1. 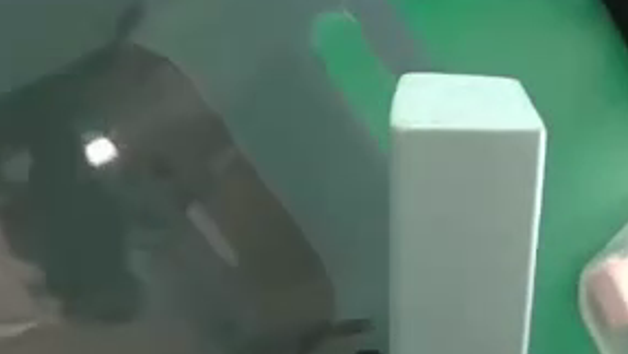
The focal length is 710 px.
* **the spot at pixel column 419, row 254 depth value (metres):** 0.072
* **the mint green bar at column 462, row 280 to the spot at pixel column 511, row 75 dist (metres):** 0.319
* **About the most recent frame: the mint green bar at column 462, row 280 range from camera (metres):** 0.072
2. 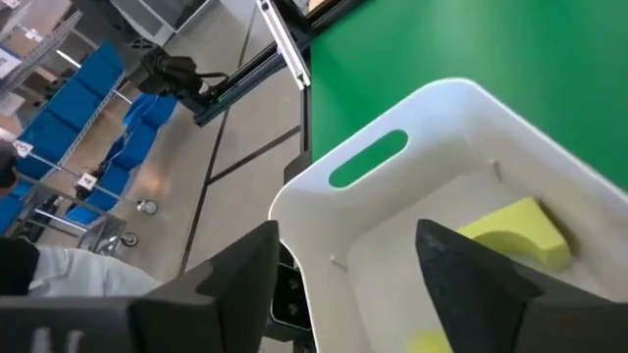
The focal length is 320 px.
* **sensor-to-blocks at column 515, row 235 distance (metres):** 0.156
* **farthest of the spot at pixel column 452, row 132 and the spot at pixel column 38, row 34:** spot at pixel column 38, row 34
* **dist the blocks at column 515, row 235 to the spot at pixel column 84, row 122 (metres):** 3.076
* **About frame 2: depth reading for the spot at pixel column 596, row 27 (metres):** 0.220
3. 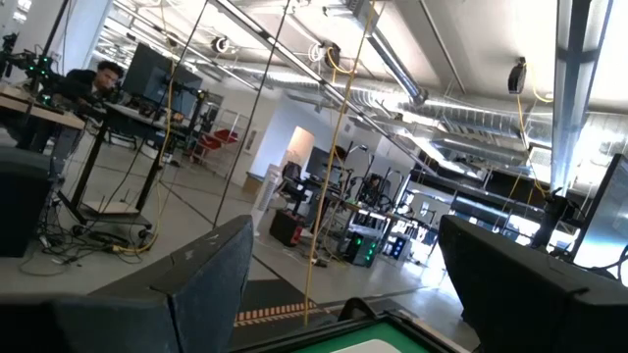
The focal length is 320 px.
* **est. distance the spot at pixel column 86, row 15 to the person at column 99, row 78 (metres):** 1.012
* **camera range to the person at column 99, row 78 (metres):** 2.292
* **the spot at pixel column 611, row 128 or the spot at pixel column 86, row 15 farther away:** spot at pixel column 611, row 128
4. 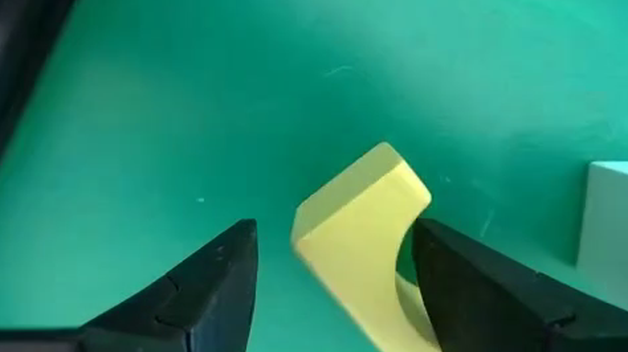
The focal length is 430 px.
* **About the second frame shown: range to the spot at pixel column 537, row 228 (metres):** 0.149
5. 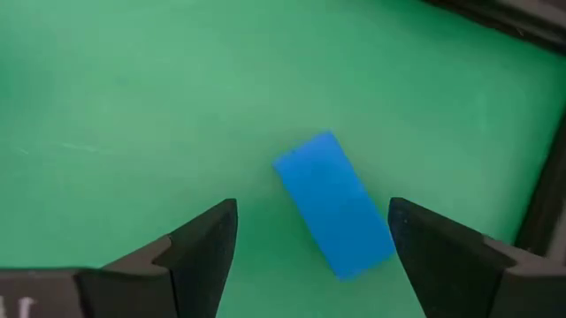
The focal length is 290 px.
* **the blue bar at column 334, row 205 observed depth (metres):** 0.124
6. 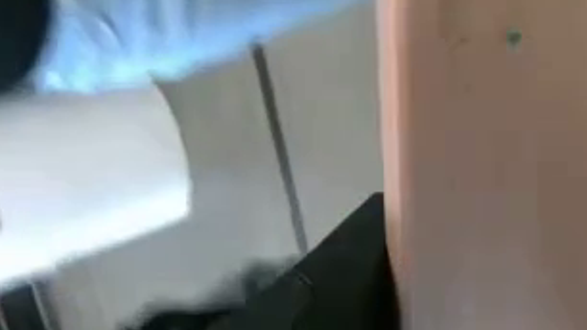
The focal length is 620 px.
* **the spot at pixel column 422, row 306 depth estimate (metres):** 0.078
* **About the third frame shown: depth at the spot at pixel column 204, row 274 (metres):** 0.071
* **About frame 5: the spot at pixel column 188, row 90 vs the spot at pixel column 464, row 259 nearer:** spot at pixel column 464, row 259
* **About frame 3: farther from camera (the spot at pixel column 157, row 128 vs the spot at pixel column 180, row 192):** spot at pixel column 180, row 192
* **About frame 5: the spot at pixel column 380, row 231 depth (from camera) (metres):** 0.123
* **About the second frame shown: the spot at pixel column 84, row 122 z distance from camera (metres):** 2.503
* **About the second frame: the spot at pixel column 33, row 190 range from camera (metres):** 2.263
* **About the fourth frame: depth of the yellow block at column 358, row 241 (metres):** 0.084
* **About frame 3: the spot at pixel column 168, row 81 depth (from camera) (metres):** 2.517
